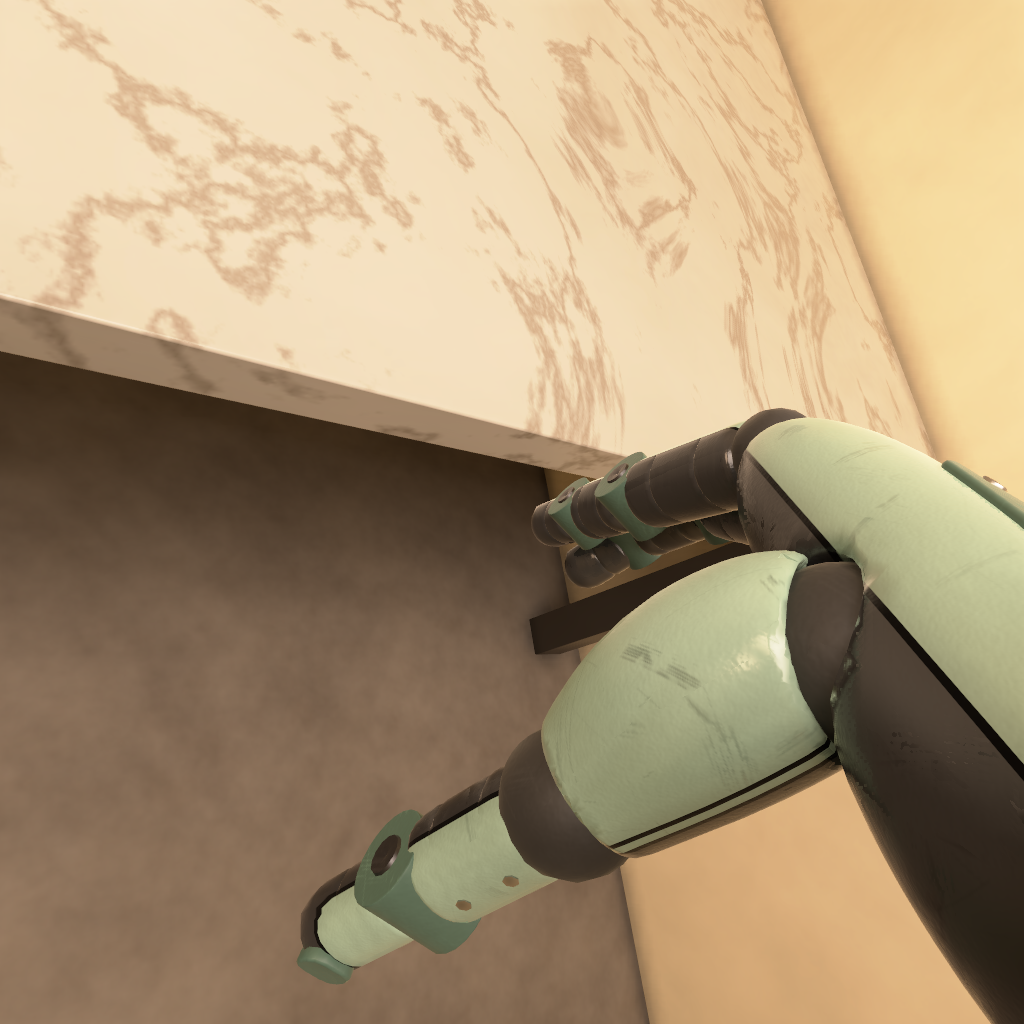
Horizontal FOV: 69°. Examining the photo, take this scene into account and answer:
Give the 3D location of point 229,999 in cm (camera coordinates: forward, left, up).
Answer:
(89.9, 33.9, -58.4)

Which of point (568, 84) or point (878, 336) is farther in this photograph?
point (878, 336)

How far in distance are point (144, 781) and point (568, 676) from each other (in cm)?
79.3

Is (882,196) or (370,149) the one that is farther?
(882,196)

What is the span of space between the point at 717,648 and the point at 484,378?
394mm

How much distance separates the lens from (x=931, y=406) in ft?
3.544

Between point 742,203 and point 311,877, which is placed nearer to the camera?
point 742,203

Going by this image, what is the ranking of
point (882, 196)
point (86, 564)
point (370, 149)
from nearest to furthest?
point (370, 149) → point (86, 564) → point (882, 196)

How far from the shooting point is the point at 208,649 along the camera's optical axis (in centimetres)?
102.9

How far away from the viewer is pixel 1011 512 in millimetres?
73

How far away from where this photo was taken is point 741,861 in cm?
121.6

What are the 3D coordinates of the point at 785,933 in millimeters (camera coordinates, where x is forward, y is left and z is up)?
(1150, -420, -647)

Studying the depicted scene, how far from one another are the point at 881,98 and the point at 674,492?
1.356 meters

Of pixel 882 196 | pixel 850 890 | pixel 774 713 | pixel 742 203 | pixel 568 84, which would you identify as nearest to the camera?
pixel 774 713

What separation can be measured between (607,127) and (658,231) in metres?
0.112

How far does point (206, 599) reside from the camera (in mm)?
1052

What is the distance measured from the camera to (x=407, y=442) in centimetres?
141.4

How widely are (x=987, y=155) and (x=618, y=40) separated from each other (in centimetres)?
61.2

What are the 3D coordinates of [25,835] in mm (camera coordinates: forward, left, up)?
(825, 535, -356)

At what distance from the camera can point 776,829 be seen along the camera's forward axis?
1.179 m

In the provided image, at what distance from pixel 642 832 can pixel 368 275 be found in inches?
15.29

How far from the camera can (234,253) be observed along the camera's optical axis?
363 mm

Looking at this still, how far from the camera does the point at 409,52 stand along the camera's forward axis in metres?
0.529
